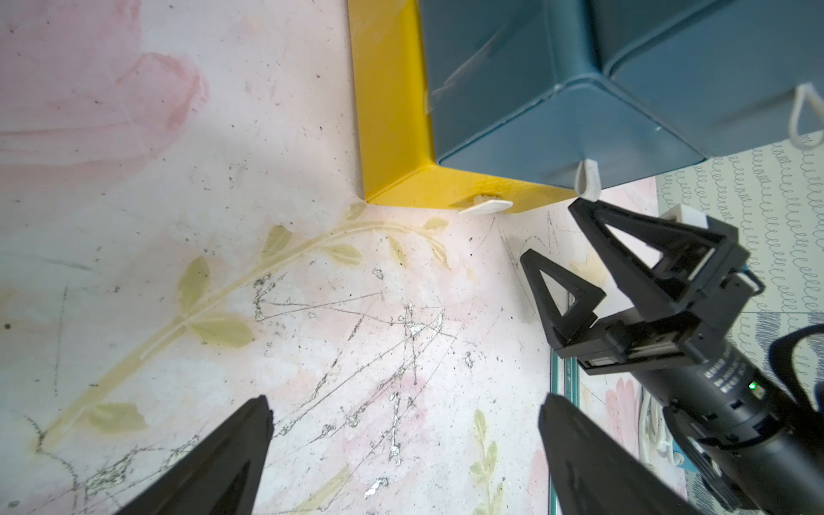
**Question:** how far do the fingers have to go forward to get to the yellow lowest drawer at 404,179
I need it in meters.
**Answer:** 0.101

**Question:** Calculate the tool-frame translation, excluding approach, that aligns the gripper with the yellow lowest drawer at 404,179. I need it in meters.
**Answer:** left by 0.001, then up by 0.048

